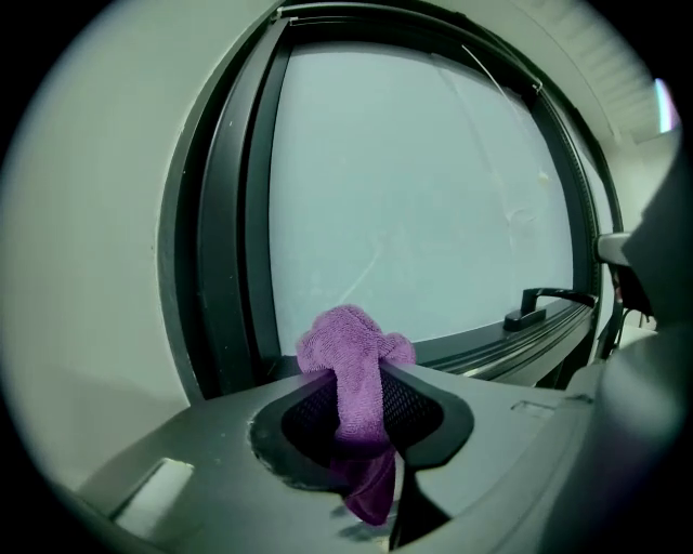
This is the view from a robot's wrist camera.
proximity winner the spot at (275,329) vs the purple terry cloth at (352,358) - the purple terry cloth at (352,358)
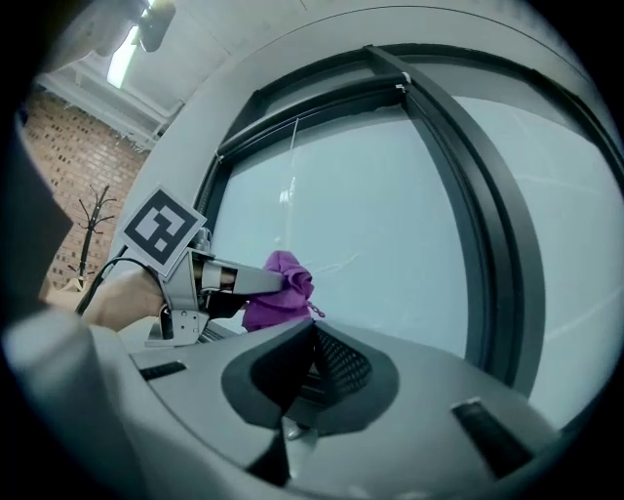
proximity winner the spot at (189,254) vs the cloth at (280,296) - the spot at (189,254)
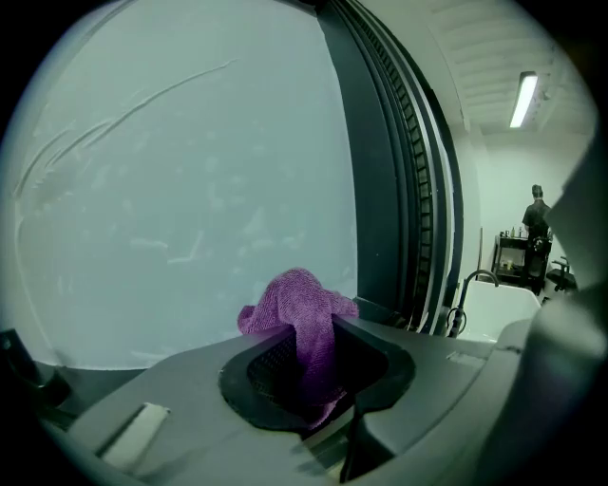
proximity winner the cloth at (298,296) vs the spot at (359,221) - the cloth at (298,296)
